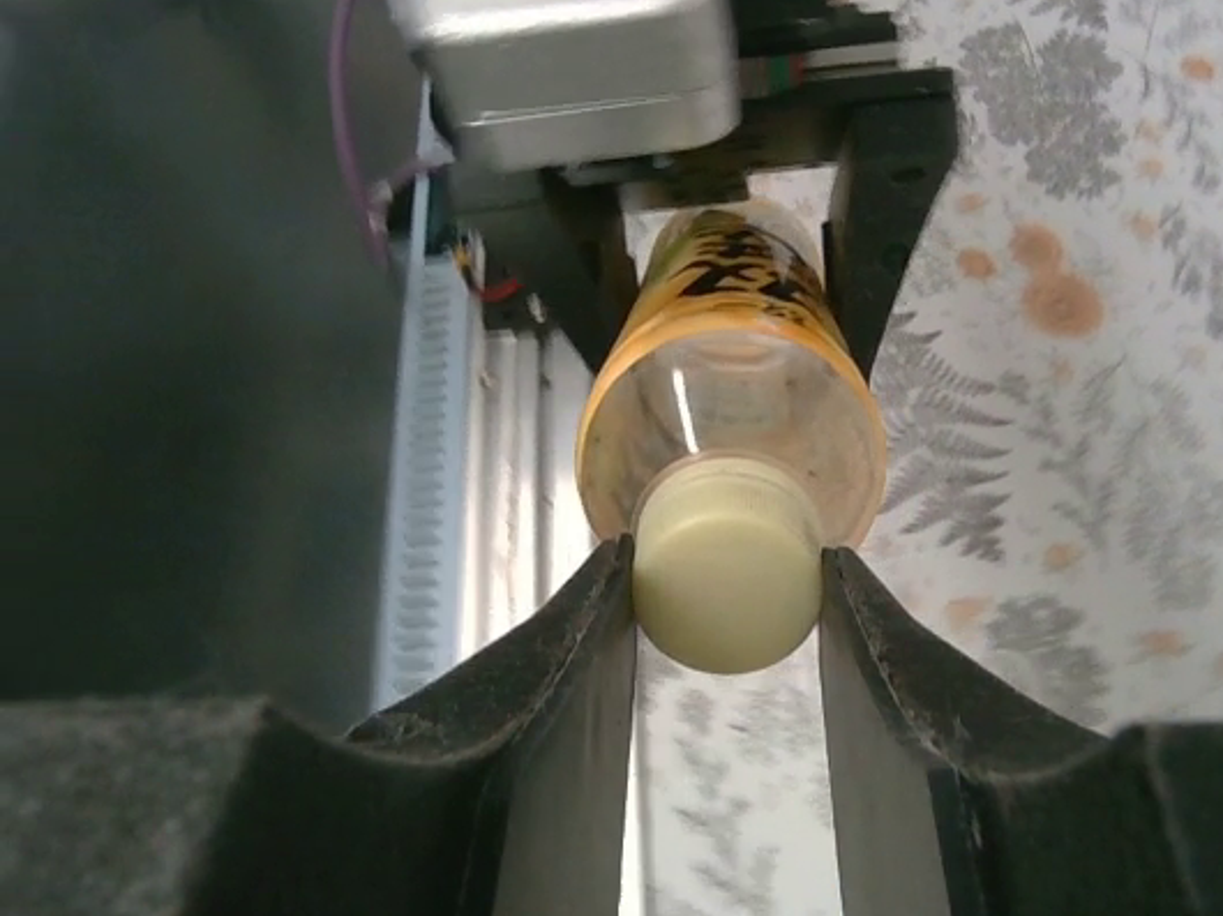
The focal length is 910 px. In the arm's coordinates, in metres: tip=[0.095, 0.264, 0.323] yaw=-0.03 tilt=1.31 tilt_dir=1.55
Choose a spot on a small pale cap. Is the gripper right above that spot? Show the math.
Small pale cap: pixel (728, 561)
Going straight down, the gripper lands at: (732, 563)
Error right in the image ≈ 0.000 m
Error up in the image ≈ -0.004 m
Image right, in the arm's axes = (cos(yaw), sin(yaw)) = (cos(-0.03), sin(-0.03)) = (1.000, -0.030)
Image up, in the arm's axes = (-sin(yaw), cos(yaw)) = (0.030, 1.000)
Move = error right × image right + error up × image up = 0.000 × (1.000, -0.030) + (-0.004) × (0.030, 1.000) = (0.000, -0.004) m
Goal = tip + move = (0.095, 0.264) + (0.000, -0.004) = (0.095, 0.260) m
Length of the move = √(0.000² + (-0.004)²) = 0.004 m
Lined up (within 0.02 m)? 0.004 < 0.02, so yes
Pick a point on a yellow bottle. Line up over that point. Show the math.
Yellow bottle: pixel (728, 347)
Going straight down, the gripper lands at: (732, 563)
Error right in the image ≈ -0.001 m
Error up in the image ≈ 0.042 m
Image right, in the arm's axes = (cos(yaw), sin(yaw)) = (cos(-0.03), sin(-0.03)) = (1.000, -0.030)
Image up, in the arm's axes = (-sin(yaw), cos(yaw)) = (0.030, 1.000)
Move = error right × image right + error up × image up = -0.001 × (1.000, -0.030) + 0.042 × (0.030, 1.000) = (0.000, 0.042) m
Goal = tip + move = (0.095, 0.264) + (0.000, 0.042) = (0.095, 0.306) m
Length of the move = √(0.000² + 0.042²) = 0.042 m
Lined up already (within 0.02 m)? 0.042 ≥ 0.02, so no
